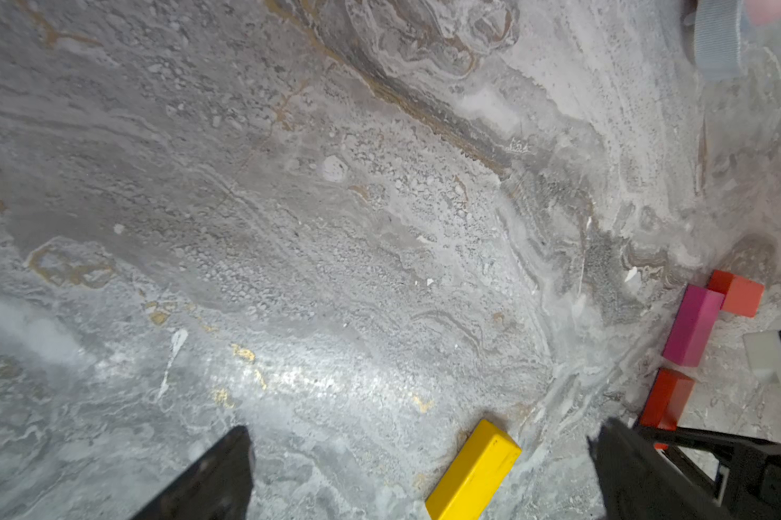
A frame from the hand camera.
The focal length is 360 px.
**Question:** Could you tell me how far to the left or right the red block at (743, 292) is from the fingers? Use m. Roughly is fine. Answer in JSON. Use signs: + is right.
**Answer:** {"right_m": 0.26}

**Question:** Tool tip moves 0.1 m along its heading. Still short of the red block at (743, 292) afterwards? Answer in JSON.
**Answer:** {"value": true}

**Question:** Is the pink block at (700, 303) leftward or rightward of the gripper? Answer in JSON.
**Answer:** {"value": "right"}

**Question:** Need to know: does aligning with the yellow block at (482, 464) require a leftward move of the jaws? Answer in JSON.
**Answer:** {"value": false}

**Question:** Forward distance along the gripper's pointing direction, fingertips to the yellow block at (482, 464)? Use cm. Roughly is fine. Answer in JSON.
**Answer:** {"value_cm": 7}

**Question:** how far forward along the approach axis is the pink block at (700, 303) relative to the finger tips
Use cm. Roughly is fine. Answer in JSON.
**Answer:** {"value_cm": 16}

